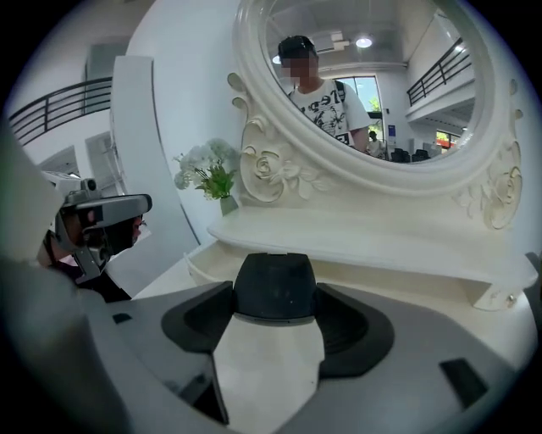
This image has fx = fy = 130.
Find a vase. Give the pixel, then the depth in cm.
(226, 204), 35.3 cm
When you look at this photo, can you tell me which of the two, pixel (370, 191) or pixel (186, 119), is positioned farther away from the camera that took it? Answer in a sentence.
The farther one is pixel (186, 119).
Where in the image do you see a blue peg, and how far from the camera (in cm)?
I don't see any blue peg in this image.
